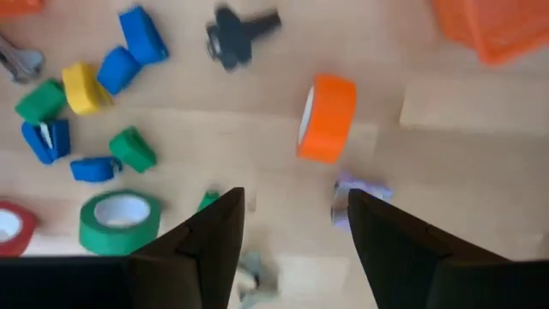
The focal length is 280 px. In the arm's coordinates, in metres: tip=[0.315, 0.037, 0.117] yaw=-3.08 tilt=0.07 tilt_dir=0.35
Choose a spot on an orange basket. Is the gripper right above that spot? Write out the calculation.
Orange basket: pixel (500, 27)
Where the gripper would land: (296, 119)
Offset right in the picture ≈ 0.142 m
Offset up in the picture ≈ 0.070 m
Picture right, in the arm's axes = (cos(yaw), sin(yaw)) = (cos(-3.08), sin(-3.08)) = (-0.998, -0.062)
Picture up, in the arm's axes = (-sin(yaw), cos(yaw)) = (0.062, -0.998)
Move = offset right × picture right + offset up × picture up = 0.142 × (-0.998, -0.062) + 0.070 × (0.062, -0.998) = (-0.137, -0.079) m
Target = tip + move = (0.315, 0.037) + (-0.137, -0.079) = (0.178, -0.042) m
Distance to move = √((-0.137)² + (-0.079)²) = 0.158 m
Lined up (within 0.02 m)? 0.158 ≥ 0.02, so no
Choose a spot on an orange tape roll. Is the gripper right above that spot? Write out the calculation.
Orange tape roll: pixel (327, 120)
Where the gripper would land: (296, 119)
Offset right in the picture ≈ 0.017 m
Offset up in the picture ≈ 0.015 m
Picture right, in the arm's axes = (cos(yaw), sin(yaw)) = (cos(-3.08), sin(-3.08)) = (-0.998, -0.062)
Picture up, in the arm's axes = (-sin(yaw), cos(yaw)) = (0.062, -0.998)
Move = offset right × picture right + offset up × picture up = 0.017 × (-0.998, -0.062) + 0.015 × (0.062, -0.998) = (-0.016, -0.016) m
Target = tip + move = (0.315, 0.037) + (-0.016, -0.016) = (0.299, 0.021) m
Distance to move = √((-0.016)² + (-0.016)²) = 0.023 m
Lined up (within 0.02 m)? 0.023 ≥ 0.02, so no
